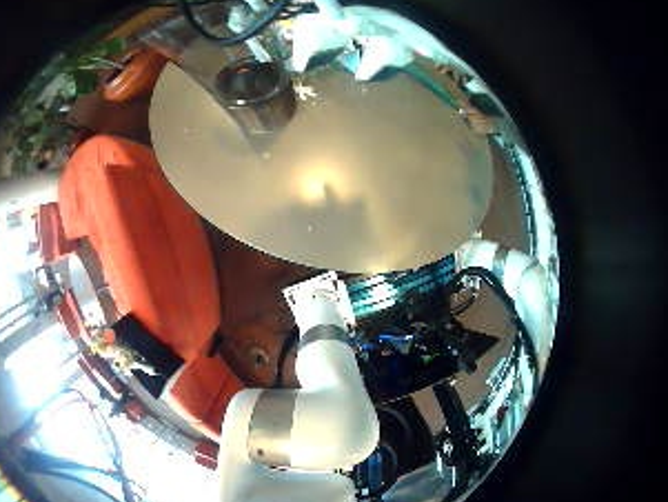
- which nearer point (189, 414) or point (118, 327): point (118, 327)
- depth to point (127, 232): 30.2 centimetres
- point (198, 169) camera distance: 23.6 centimetres
- depth at point (385, 312): 42.5 centimetres
